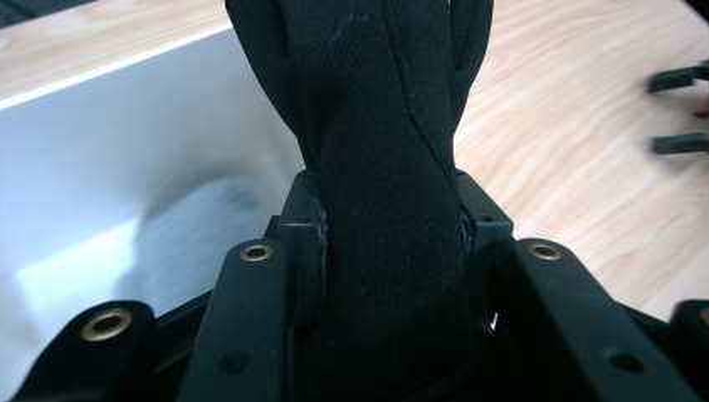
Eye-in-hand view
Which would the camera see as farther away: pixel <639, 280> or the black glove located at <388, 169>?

Pixel <639, 280> is more distant.

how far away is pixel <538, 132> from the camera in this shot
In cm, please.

Roughly 37.3 centimetres.

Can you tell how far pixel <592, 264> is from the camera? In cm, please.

32.9 centimetres.

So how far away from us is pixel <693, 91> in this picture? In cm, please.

Roughly 42.9 centimetres from the viewpoint.

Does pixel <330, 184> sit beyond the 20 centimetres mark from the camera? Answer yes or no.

no

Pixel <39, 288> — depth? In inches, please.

Its depth is about 10.1 inches.

